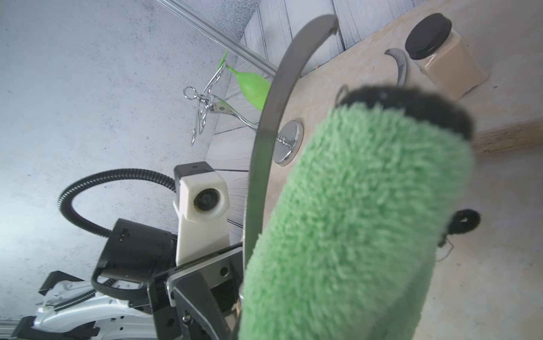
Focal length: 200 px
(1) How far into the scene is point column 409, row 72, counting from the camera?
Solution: 0.361 meters
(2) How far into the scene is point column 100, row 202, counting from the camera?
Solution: 0.589 meters
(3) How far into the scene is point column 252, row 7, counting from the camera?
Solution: 0.570 meters
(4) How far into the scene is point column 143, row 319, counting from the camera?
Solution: 0.361 meters
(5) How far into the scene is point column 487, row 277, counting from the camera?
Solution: 0.200 meters
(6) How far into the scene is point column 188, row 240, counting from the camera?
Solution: 0.160 meters
